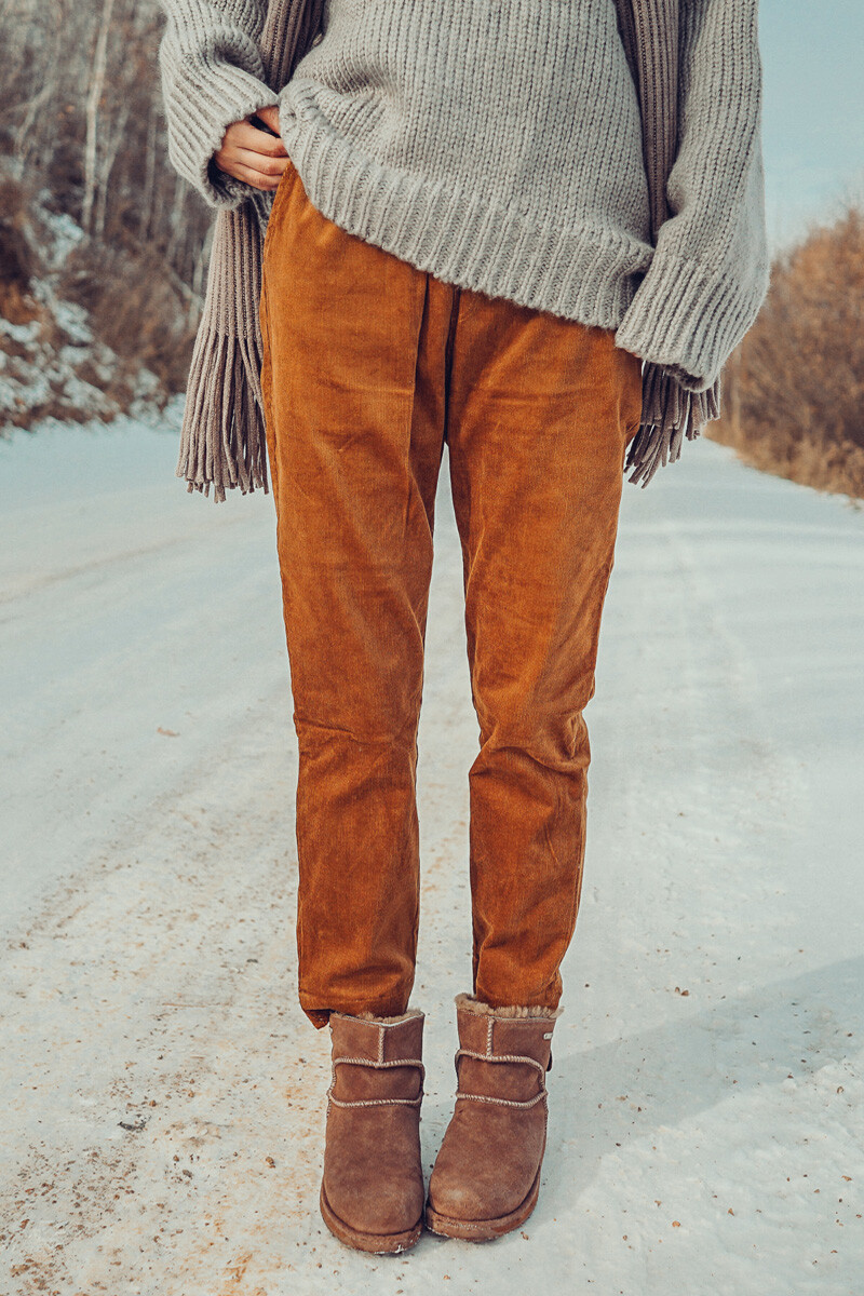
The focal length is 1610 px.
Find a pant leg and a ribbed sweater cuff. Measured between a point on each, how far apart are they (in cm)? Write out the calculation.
Pant leg: pixel (351, 588), depth ≈ 161.8 cm
Ribbed sweater cuff: pixel (686, 319), depth ≈ 156.5 cm
Gap in the image plane ≈ 41.7 cm
Depth gap = 161.8 − 156.5 = 5.3 cm
Straight-line distance = √(gap in the image plane² + depth gap²) = √(41.7² + 5.3²) = 42.0 cm
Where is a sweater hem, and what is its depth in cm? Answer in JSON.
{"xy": [467, 233], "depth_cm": 154.7}
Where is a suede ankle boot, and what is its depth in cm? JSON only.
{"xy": [494, 1121], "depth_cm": 166.1}
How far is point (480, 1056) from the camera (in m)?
1.685
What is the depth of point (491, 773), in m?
1.670
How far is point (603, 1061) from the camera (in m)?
1.900
